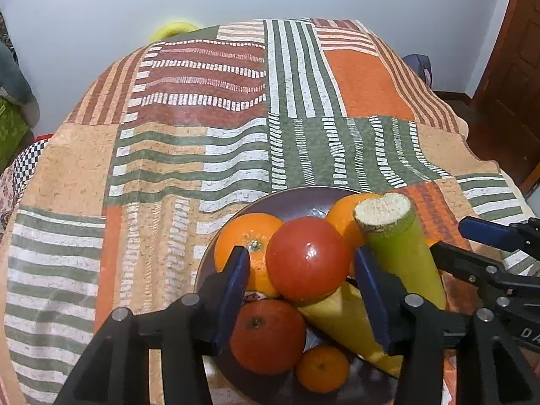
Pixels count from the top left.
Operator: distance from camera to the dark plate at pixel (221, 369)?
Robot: 12.6cm
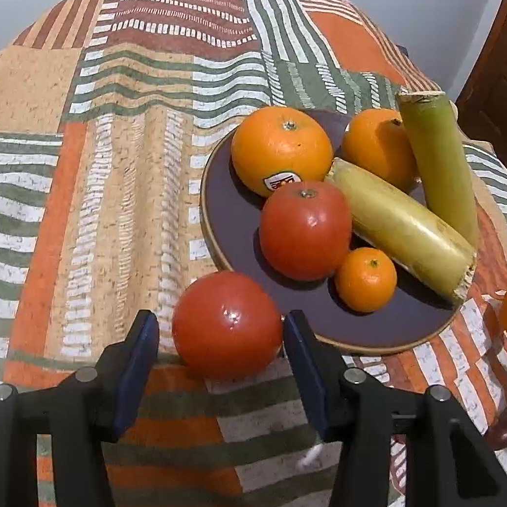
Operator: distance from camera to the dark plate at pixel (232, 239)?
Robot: 15.9cm
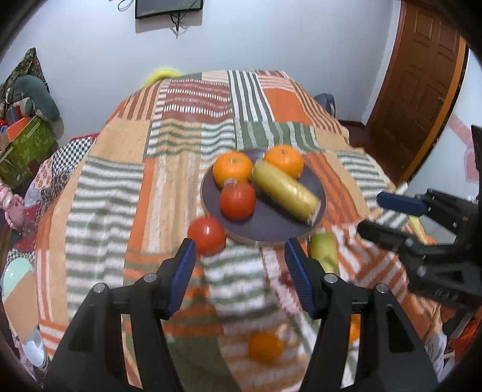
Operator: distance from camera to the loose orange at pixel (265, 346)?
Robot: 12.6cm
